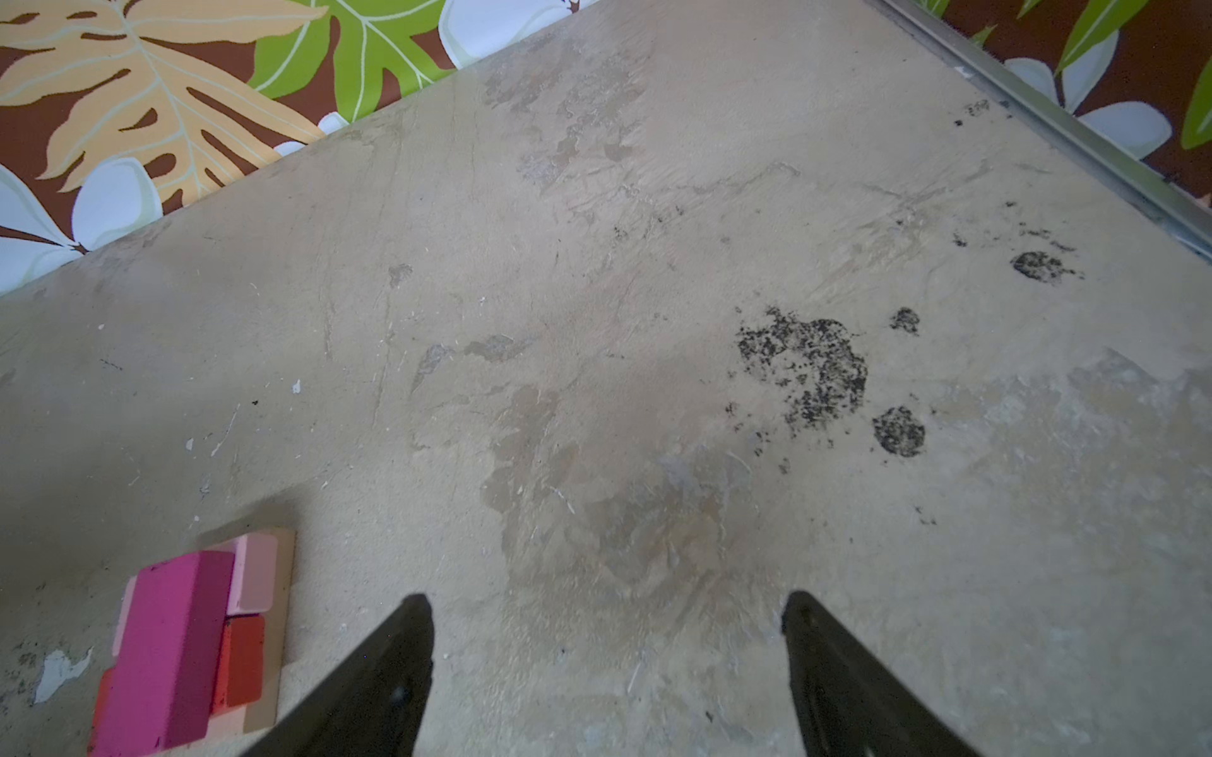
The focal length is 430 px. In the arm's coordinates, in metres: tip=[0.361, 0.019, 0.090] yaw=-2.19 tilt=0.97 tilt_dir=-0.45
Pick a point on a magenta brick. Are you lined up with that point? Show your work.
Magenta brick: pixel (165, 648)
Where the gripper would land if it went straight down: (650, 615)
Error right in the picture ≈ -0.173 m
Error up in the picture ≈ -0.009 m
Picture right, in the arm's axes = (cos(yaw), sin(yaw)) = (cos(-2.19), sin(-2.19)) = (-0.580, -0.814)
Picture up, in the arm's axes = (-sin(yaw), cos(yaw)) = (0.814, -0.580)
Move = error right × picture right + error up × picture up = -0.173 × (-0.580, -0.814) + (-0.009) × (0.814, -0.580) = (0.093, 0.146) m
Target = tip + move = (0.361, 0.019) + (0.093, 0.146) = (0.454, 0.165) m
Distance to move = √(0.093² + 0.146²) = 0.173 m
Lined up (within 0.02 m)? 0.173 ≥ 0.02, so no
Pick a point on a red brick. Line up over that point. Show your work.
Red brick: pixel (247, 655)
Where the gripper would land if it went straight down: (650, 615)
Error right in the picture ≈ -0.161 m
Error up in the picture ≈ -0.013 m
Picture right, in the arm's axes = (cos(yaw), sin(yaw)) = (cos(-2.19), sin(-2.19)) = (-0.580, -0.814)
Picture up, in the arm's axes = (-sin(yaw), cos(yaw)) = (0.814, -0.580)
Move = error right × picture right + error up × picture up = -0.161 × (-0.580, -0.814) + (-0.013) × (0.814, -0.580) = (0.083, 0.139) m
Target = tip + move = (0.361, 0.019) + (0.083, 0.139) = (0.444, 0.158) m
Distance to move = √(0.083² + 0.139²) = 0.162 m
Lined up before the move (within 0.02 m)? 0.162 ≥ 0.02, so no
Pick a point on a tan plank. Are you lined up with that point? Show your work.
Tan plank: pixel (285, 590)
Where the gripper would land if it went straight down: (650, 615)
Error right in the picture ≈ -0.170 m
Error up in the picture ≈ 0.011 m
Picture right, in the arm's axes = (cos(yaw), sin(yaw)) = (cos(-2.19), sin(-2.19)) = (-0.580, -0.814)
Picture up, in the arm's axes = (-sin(yaw), cos(yaw)) = (0.814, -0.580)
Move = error right × picture right + error up × picture up = -0.170 × (-0.580, -0.814) + 0.011 × (0.814, -0.580) = (0.108, 0.132) m
Target = tip + move = (0.361, 0.019) + (0.108, 0.132) = (0.469, 0.151) m
Distance to move = √(0.108² + 0.132²) = 0.171 m
Lined up (within 0.02 m)? 0.171 ≥ 0.02, so no
